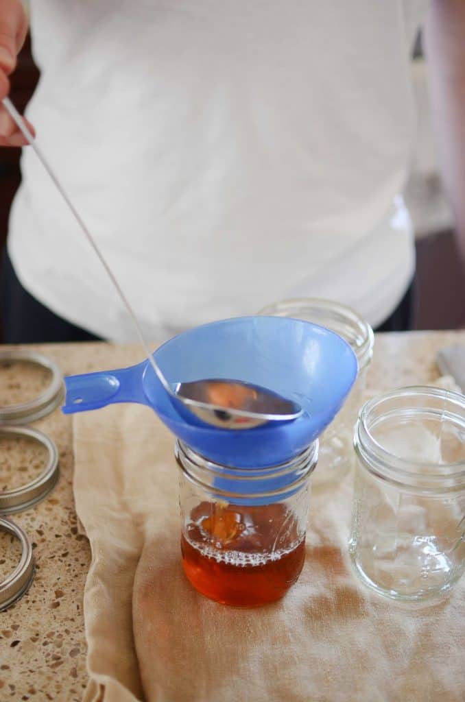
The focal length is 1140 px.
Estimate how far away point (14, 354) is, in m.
0.989
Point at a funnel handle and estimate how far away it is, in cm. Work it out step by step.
Position in the image: (104, 389)
Endpoints: (65, 397), (141, 381)
Apparent size = sqrt((141 - 65)**2 + (397 - 381)**2) = 78 px
Actual size ~ 4.8 cm
Depth = focal length * actual size / apparent size = 1140 * 4.8 / 78 = 70.2 cm
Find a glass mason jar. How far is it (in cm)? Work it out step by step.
Position in the image: (364, 354)
Endpoints: (327, 300), (344, 474)
Apparent size = sqrt((344 - 327)**2 + (474 - 300)**2) = 175 px
Actual size ~ 13.4 cm
Depth = focal length * actual size / apparent size = 1140 * 13.4 / 175 = 87.3 cm
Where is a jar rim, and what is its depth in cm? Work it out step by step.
Position in the image: (247, 476)
Endpoints: (182, 472), (308, 478)
Apparent size = sqrt((308 - 182)**2 + (478 - 472)**2) = 126 px
Actual size ~ 7.7 cm
Depth = focal length * actual size / apparent size = 1140 * 7.7 / 126 = 69.7 cm
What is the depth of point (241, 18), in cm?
91.5
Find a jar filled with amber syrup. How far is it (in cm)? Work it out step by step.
Position in the image: (243, 525)
Endpoints: (238, 605), (248, 467)
Apparent size = sqrt((248 - 238)**2 + (605 - 467)**2) = 138 px
Actual size ~ 8.8 cm
Depth = focal length * actual size / apparent size = 1140 * 8.8 / 138 = 72.7 cm
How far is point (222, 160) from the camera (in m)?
0.966
